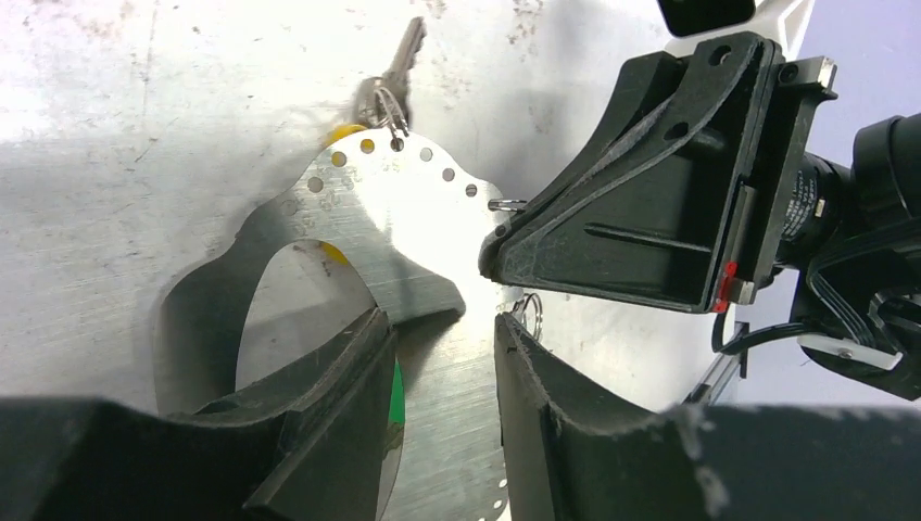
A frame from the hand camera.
the silver plate at column 385, row 201 L/R of the jaws: Left
approach-axis distance from the fingertips to the silver plate at column 385, row 201: 4.9 centimeters
